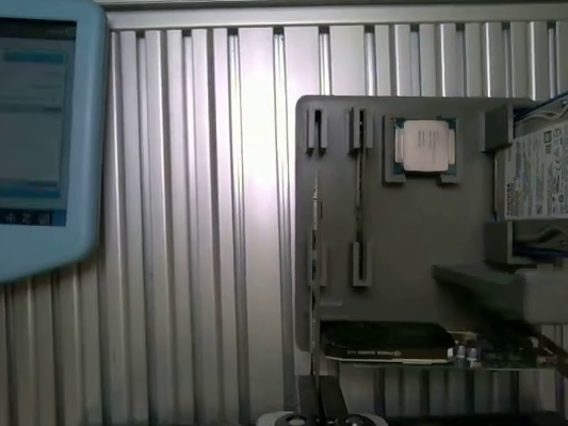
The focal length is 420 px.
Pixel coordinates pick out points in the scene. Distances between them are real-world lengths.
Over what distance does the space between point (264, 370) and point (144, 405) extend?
10.9cm

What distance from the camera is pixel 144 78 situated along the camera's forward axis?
36.9 cm

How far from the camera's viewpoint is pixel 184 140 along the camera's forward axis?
0.366 metres

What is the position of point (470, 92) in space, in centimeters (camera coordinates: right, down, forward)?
(16.3, -10.6, 37.0)

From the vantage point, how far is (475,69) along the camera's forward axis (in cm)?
37.2

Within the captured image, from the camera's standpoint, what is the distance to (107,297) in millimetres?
358

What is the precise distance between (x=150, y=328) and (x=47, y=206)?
0.428 ft

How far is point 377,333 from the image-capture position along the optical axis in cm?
30.0

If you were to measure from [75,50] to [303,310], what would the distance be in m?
0.278

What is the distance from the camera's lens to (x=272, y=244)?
364 mm

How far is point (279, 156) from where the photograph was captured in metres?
0.367

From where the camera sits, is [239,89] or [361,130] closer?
[361,130]

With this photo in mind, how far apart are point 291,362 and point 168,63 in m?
0.281

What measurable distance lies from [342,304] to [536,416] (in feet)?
0.619

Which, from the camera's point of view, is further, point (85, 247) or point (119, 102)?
point (119, 102)

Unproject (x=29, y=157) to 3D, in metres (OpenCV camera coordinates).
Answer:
(-0.201, -0.044, 0.329)

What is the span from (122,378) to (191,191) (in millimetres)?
174

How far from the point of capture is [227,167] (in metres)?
0.366

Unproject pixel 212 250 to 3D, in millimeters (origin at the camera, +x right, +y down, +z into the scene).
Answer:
(-62, 33, 363)

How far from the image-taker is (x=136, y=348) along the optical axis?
0.357m

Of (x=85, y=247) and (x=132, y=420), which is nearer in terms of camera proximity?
(x=85, y=247)
